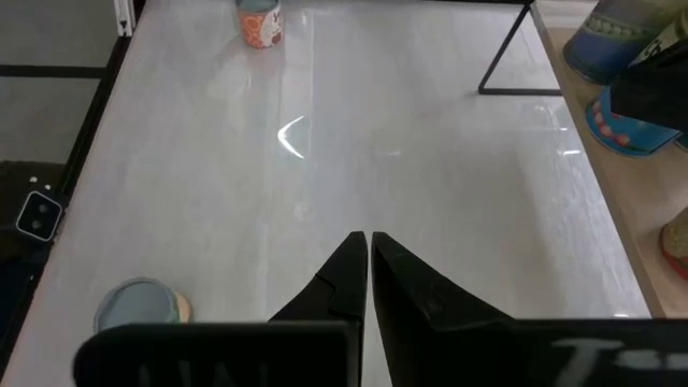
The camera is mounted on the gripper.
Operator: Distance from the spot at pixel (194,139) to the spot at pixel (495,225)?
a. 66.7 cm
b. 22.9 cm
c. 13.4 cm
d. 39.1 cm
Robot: d. 39.1 cm
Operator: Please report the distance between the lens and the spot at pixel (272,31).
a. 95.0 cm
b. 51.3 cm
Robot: b. 51.3 cm
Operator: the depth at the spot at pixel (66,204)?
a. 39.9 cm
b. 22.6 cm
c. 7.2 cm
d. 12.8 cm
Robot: a. 39.9 cm
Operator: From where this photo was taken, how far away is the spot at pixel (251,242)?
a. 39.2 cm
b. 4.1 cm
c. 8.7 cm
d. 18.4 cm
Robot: a. 39.2 cm
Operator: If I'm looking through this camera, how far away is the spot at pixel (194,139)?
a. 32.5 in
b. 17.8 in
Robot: b. 17.8 in
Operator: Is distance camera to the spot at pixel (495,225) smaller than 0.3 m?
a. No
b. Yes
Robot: a. No
